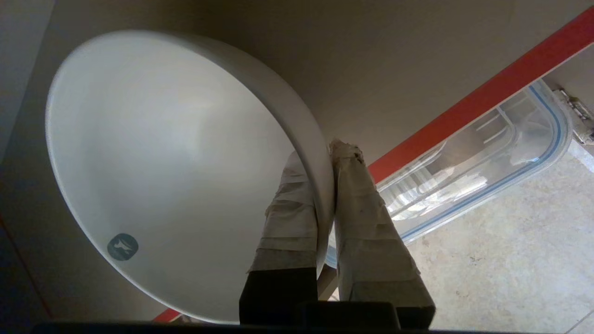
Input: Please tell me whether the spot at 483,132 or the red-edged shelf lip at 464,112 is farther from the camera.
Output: spot at 483,132
